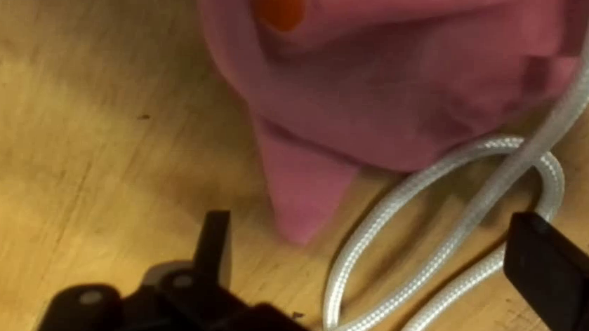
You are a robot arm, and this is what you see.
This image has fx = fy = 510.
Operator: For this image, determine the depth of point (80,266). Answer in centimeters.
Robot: Around 18.0 cm.
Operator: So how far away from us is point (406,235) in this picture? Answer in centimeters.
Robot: The depth is 18.0 cm.
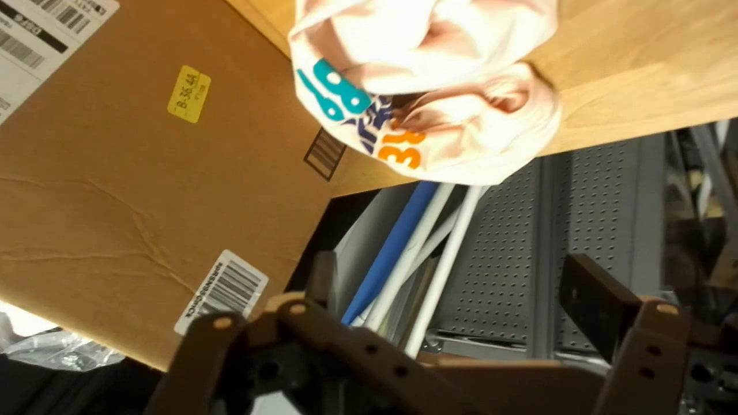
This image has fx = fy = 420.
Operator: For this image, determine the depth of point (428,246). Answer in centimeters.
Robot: Around 107.5 cm.
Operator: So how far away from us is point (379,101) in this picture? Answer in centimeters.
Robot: The depth is 34.4 cm.
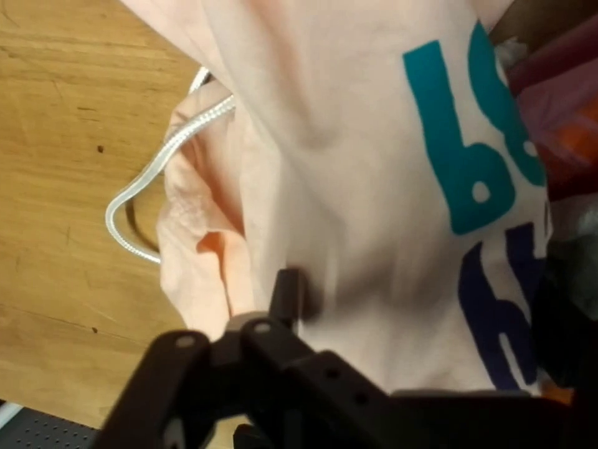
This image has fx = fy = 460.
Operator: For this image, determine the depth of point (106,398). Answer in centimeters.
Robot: Around 42.6 cm.
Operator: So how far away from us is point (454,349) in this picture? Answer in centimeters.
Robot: The depth is 13.9 cm.
